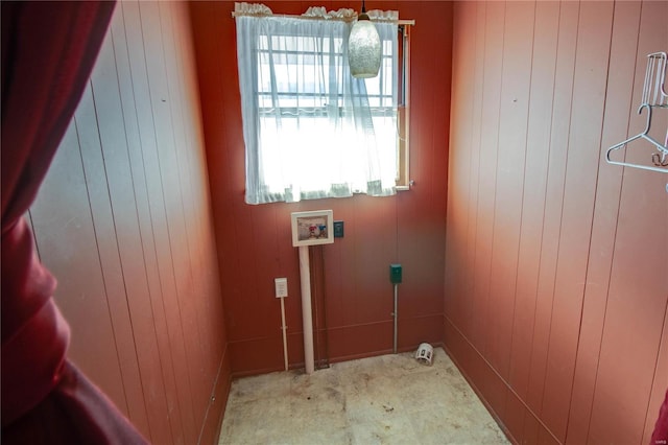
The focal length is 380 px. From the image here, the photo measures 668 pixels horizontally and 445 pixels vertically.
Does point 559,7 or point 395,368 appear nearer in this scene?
point 559,7

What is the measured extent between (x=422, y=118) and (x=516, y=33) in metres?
0.75

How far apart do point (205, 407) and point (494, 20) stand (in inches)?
94.2

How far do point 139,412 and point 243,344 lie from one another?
1.44 m

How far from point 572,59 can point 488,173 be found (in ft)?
2.35

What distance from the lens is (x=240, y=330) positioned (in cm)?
251

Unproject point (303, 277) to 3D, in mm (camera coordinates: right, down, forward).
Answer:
(-197, 351, 2414)

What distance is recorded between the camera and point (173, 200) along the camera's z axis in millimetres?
1584

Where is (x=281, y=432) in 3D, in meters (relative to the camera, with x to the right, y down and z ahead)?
(-0.29, 1.15, 2.06)

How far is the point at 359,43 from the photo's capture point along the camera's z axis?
187 centimetres

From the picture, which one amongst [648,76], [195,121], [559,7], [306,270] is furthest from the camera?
[306,270]

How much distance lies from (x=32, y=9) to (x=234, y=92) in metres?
1.75

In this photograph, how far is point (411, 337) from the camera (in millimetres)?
2750

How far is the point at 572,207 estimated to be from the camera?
1.49 metres

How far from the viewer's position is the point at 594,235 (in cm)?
140

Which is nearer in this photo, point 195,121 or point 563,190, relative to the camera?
point 563,190

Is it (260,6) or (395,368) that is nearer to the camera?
(260,6)

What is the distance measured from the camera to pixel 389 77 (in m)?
2.25

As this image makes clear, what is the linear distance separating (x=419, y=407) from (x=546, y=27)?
80.3 inches

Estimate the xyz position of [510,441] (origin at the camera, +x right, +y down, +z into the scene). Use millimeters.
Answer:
(918, 1134, 1953)

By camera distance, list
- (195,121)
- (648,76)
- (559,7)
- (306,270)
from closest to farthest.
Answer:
(648,76) < (559,7) < (195,121) < (306,270)

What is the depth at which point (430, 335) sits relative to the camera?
9.11ft

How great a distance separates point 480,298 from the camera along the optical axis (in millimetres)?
2225
